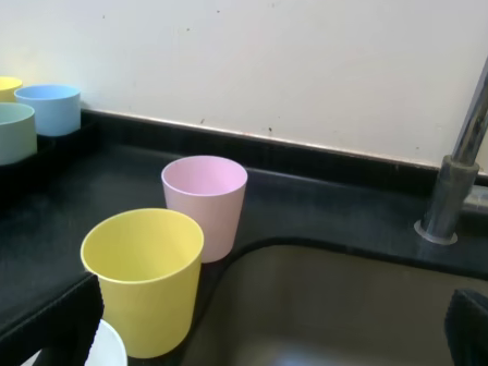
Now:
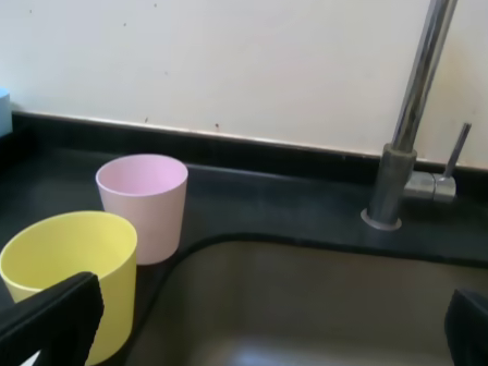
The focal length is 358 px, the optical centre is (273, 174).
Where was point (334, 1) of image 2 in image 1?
[397, 8]
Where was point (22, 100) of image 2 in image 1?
[90, 99]
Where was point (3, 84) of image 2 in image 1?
[75, 83]
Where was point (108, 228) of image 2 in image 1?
[176, 225]
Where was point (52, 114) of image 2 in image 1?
[116, 113]
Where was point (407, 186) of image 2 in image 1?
[467, 201]
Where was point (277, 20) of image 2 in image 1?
[337, 26]
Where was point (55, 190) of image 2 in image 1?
[116, 185]
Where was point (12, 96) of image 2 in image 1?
[82, 95]
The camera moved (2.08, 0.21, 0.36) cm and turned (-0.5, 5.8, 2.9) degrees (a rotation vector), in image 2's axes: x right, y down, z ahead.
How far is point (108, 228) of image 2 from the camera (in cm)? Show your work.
Match in image 1: (176, 225)
Lens distortion: small
Corrected for the turn = (176, 225) rotated by (0.5, -5.8, -2.9) degrees = (139, 229)
Parallax in x = 139 - 108 = 31 px
Pixels from centre = 139 - 273 = -134 px
Depth = (focal length * move right - pixels from centre * move ahead) / parallax = (358 * 2.08 - (-134) * 0.36) / 31 = (744.64 - (-48.24)) / 31 = 792.88 / 31 = 25.6 cm
